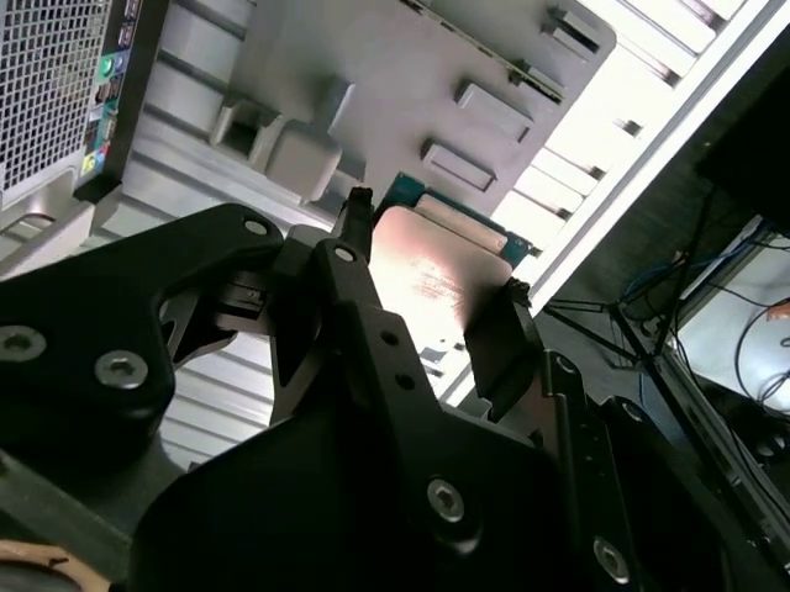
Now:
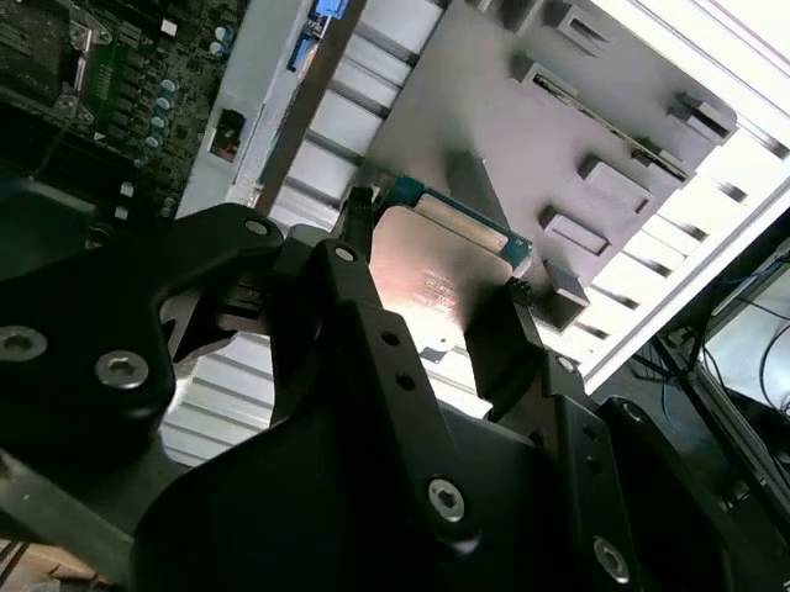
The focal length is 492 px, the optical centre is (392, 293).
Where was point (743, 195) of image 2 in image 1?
[638, 128]
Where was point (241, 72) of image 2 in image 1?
out of view
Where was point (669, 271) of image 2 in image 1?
[570, 214]
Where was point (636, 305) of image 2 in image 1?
[540, 252]
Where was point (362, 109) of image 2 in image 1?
[220, 29]
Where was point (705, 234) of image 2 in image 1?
[603, 173]
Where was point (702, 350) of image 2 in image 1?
[674, 337]
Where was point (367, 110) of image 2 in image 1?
[225, 30]
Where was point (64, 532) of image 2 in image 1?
on the gripper
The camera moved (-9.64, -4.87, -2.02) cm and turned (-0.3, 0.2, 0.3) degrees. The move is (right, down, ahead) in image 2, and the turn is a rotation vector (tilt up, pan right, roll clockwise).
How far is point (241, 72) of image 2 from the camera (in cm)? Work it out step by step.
Same point in image 1: out of view, so can't triangulate
Estimated depth ≈ 17.4 cm
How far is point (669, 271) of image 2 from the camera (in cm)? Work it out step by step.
Same point in image 1: (570, 214)
Lens distortion: small
Without the rotation = (570, 214) rotated by (0.3, -0.2, -0.3) degrees = (568, 211)
Disparity in x = 568 - 669 = -101 px
Pixels from centre = 568 - 392 = 176 px
Depth = (focal length * move right - pixels from centre * move ahead) / disparity = (492 * (-9.64) - 176 * (-2.02)) / (-101) = (-4742.88 - (-355.52)) / (-101) = -4387.36 / (-101) = 43.4 cm
